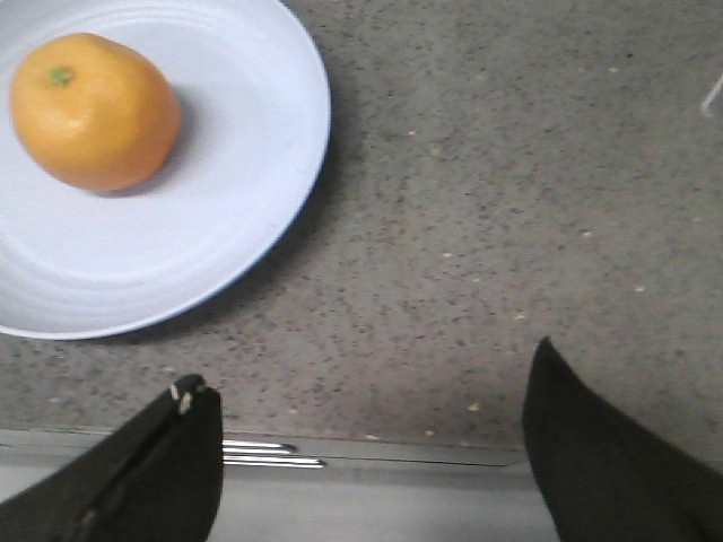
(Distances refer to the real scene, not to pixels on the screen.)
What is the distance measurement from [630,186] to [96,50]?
0.263m

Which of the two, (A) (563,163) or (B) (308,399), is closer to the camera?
(B) (308,399)

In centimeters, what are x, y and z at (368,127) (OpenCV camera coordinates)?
(0.6, -7.2, 30.4)

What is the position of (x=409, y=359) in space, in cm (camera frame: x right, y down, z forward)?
(2.3, 4.6, 25.1)

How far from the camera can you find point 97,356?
26.2cm

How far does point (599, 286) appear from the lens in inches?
10.23

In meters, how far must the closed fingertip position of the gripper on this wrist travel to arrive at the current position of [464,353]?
0.142

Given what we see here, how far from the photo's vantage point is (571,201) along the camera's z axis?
10.95 inches

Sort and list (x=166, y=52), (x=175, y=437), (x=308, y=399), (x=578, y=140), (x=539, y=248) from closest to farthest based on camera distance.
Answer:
(x=175, y=437), (x=308, y=399), (x=539, y=248), (x=578, y=140), (x=166, y=52)

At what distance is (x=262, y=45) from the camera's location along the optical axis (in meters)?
0.313

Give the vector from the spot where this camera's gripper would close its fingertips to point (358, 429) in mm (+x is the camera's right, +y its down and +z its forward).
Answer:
(-3, 42, 124)

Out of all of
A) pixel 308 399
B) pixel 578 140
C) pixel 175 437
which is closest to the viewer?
pixel 175 437

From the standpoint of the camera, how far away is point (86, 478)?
0.251ft

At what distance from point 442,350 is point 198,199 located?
147 mm

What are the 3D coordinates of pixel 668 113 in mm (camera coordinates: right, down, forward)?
(164, -76, 296)

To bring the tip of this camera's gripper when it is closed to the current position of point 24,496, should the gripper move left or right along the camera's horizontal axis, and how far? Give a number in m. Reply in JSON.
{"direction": "left", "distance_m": 0.046}

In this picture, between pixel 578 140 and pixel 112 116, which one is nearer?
pixel 112 116

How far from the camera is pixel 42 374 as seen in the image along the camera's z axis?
0.261 metres

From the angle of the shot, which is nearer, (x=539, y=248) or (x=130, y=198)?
(x=539, y=248)

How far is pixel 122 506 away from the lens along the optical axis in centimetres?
7.5

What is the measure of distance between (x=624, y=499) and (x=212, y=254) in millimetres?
225

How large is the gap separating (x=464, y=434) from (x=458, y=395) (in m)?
0.016

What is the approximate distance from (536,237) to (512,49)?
11.9 cm

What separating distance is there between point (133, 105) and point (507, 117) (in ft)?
0.616

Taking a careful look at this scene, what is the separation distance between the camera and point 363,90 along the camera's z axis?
31.5 cm

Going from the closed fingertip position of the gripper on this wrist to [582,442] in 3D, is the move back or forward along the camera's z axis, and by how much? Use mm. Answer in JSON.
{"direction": "back", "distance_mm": 28}

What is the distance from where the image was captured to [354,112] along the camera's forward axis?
309 millimetres
